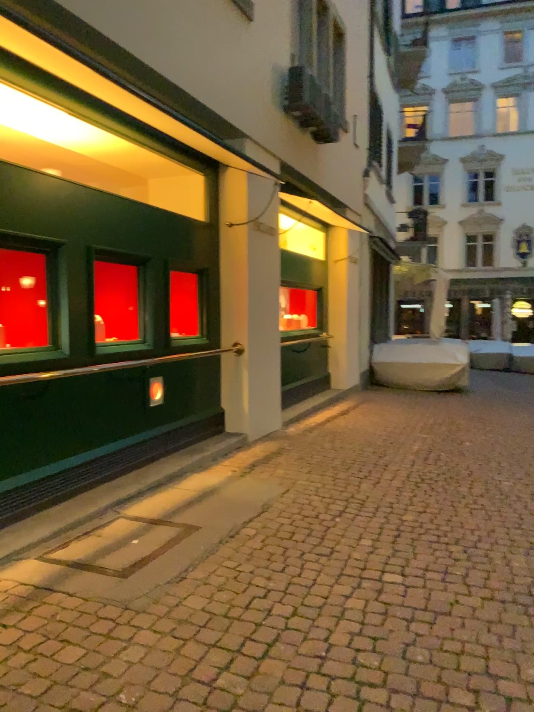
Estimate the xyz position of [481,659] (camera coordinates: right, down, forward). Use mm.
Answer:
(849, 1227, 2328)

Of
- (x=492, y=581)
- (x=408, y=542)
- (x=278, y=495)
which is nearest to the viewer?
(x=492, y=581)

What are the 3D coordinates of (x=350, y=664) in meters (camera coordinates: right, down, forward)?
(0.33, 1.22, 2.28)

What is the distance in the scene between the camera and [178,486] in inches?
173

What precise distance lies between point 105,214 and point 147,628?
297 cm

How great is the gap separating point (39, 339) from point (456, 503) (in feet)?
10.3

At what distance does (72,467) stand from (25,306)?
1.15 metres

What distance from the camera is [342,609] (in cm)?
270

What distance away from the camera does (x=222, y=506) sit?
4012 mm

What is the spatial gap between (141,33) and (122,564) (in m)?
3.62

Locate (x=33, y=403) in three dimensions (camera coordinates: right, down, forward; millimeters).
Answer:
(-1469, 348, 3729)

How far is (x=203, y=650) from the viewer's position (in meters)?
2.34

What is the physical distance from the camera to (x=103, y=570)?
2.97 m

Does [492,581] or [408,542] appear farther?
[408,542]

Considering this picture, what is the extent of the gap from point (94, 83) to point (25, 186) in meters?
0.82

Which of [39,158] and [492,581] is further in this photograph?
[39,158]

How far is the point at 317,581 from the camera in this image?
2975mm

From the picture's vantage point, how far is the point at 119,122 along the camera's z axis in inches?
171

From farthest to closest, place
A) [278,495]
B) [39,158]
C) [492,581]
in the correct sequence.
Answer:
[278,495]
[39,158]
[492,581]

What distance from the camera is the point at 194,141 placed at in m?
4.34

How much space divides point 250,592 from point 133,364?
2.46 meters

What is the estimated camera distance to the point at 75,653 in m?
2.27
